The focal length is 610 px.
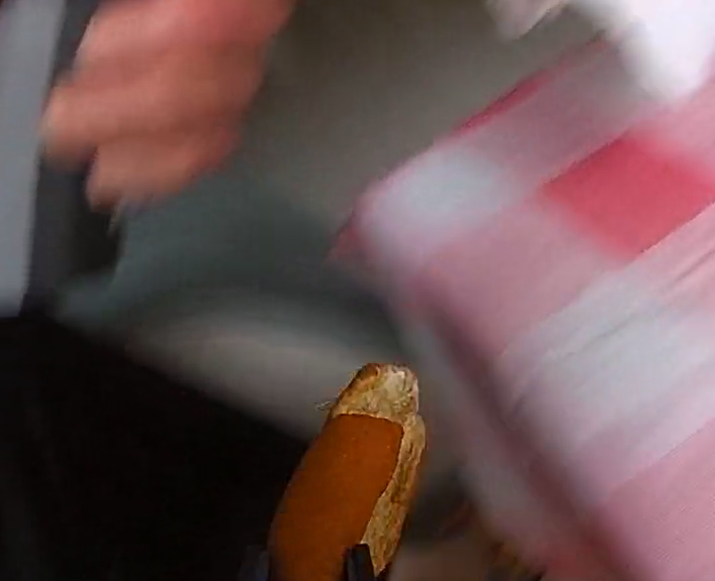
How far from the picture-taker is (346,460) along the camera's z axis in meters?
0.124

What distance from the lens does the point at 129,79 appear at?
0.380ft

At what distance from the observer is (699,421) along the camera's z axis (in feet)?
0.420

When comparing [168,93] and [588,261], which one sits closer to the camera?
[168,93]

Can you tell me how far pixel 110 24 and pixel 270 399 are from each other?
0.376 metres

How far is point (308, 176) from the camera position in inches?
56.02

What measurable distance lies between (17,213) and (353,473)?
9.3 cm

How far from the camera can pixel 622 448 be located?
13.4 cm

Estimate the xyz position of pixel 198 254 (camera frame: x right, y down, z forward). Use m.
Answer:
(-0.149, -0.037, 0.567)

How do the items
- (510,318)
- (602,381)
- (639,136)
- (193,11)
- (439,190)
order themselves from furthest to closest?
(439,190) → (639,136) → (510,318) → (602,381) → (193,11)

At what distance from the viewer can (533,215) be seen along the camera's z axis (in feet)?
0.684

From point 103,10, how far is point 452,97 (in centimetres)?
129.4

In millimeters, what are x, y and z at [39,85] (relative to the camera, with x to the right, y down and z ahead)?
(-65, -47, 113)

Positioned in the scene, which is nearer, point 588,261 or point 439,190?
point 588,261

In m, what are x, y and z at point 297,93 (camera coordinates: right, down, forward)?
(-0.184, -0.648, 1.916)

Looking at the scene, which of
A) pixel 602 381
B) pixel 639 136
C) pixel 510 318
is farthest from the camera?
pixel 639 136

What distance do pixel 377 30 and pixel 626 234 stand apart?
6.544 feet

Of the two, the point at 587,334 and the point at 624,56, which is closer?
the point at 587,334

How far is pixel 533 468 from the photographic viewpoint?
152mm

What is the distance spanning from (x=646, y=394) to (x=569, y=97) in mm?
157

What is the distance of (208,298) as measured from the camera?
470 mm

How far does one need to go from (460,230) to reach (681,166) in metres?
0.085

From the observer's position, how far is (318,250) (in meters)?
0.642
